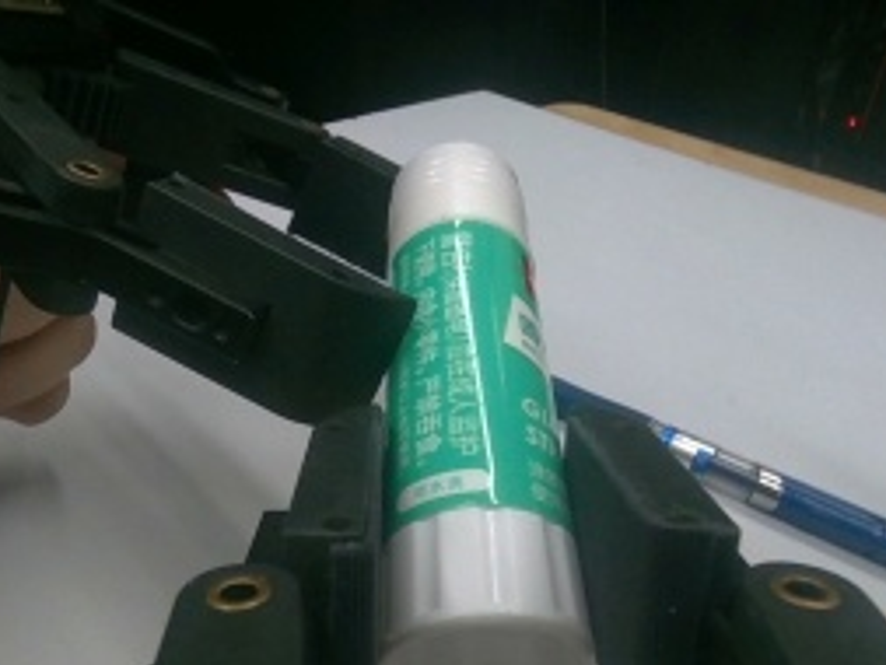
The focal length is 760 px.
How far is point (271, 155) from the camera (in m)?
0.17
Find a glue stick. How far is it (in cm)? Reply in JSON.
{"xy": [488, 645], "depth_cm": 7.2}
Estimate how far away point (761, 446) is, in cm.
24.4
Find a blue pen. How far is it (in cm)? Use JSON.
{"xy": [775, 495], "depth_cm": 21.4}
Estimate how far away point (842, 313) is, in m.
0.32
